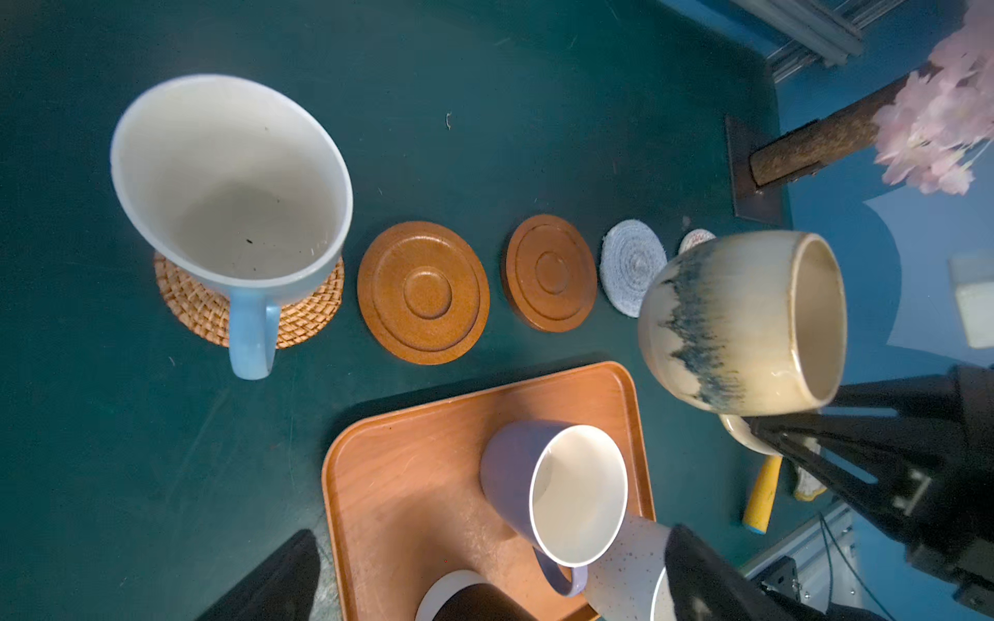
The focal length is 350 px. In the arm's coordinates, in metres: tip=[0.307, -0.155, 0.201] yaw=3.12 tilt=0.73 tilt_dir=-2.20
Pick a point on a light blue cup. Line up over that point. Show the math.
Light blue cup: at (229, 173)
Going straight down, the gripper lands at: (380, 422)
Gap right in the image ≈ -0.089 m
Gap up in the image ≈ 0.130 m
Image right, in the arm's axes = (cos(yaw), sin(yaw)) = (cos(3.12), sin(3.12)) = (-1.000, 0.022)
Image up, in the arm's axes = (-sin(yaw), cos(yaw)) = (-0.022, -1.000)
Move = gap right × image right + gap up × image up = -0.089 × (-1.000, 0.022) + 0.130 × (-0.022, -1.000) = (0.086, -0.132) m
New position = tip + move = (0.307, -0.155) + (0.086, -0.132) = (0.393, -0.287) m
Length of the move = √(0.086² + (-0.132)²) = 0.158 m
Lined up before moving (within 0.02 m)? 0.158 ≥ 0.02, so no
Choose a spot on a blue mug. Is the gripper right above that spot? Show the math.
Blue mug: at (554, 475)
Going straight down, the gripper lands at: (380, 422)
Gap right in the image ≈ 0.144 m
Gap up in the image ≈ -0.051 m
Image right, in the arm's axes = (cos(yaw), sin(yaw)) = (cos(3.12), sin(3.12)) = (-1.000, 0.022)
Image up, in the arm's axes = (-sin(yaw), cos(yaw)) = (-0.022, -1.000)
Move = gap right × image right + gap up × image up = 0.144 × (-1.000, 0.022) + (-0.051) × (-0.022, -1.000) = (-0.143, 0.054) m
New position = tip + move = (0.307, -0.155) + (-0.143, 0.054) = (0.164, -0.101) m
Length of the move = √((-0.143)² + 0.054²) = 0.153 m
Lined up (within 0.02 m)? 0.153 ≥ 0.02, so no
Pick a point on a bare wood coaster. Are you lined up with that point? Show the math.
Bare wood coaster: at (422, 277)
Going straight down, the gripper lands at: (380, 422)
Gap right in the image ≈ 0.028 m
Gap up in the image ≈ 0.105 m
Image right, in the arm's axes = (cos(yaw), sin(yaw)) = (cos(3.12), sin(3.12)) = (-1.000, 0.022)
Image up, in the arm's axes = (-sin(yaw), cos(yaw)) = (-0.022, -1.000)
Move = gap right × image right + gap up × image up = 0.028 × (-1.000, 0.022) + 0.105 × (-0.022, -1.000) = (-0.030, -0.104) m
New position = tip + move = (0.307, -0.155) + (-0.030, -0.104) = (0.277, -0.259) m
Length of the move = √((-0.030)² + (-0.104)²) = 0.108 m
Lined up (within 0.02 m)? 0.108 ≥ 0.02, so no
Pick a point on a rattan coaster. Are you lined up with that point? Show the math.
Rattan coaster: at (198, 307)
Going straight down, the gripper lands at: (380, 422)
Gap right in the image ≈ -0.112 m
Gap up in the image ≈ 0.074 m
Image right, in the arm's axes = (cos(yaw), sin(yaw)) = (cos(3.12), sin(3.12)) = (-1.000, 0.022)
Image up, in the arm's axes = (-sin(yaw), cos(yaw)) = (-0.022, -1.000)
Move = gap right × image right + gap up × image up = -0.112 × (-1.000, 0.022) + 0.074 × (-0.022, -1.000) = (0.110, -0.076) m
New position = tip + move = (0.307, -0.155) + (0.110, -0.076) = (0.417, -0.231) m
Length of the move = √(0.110² + (-0.076)²) = 0.134 m
Lined up (within 0.02 m)? 0.134 ≥ 0.02, so no
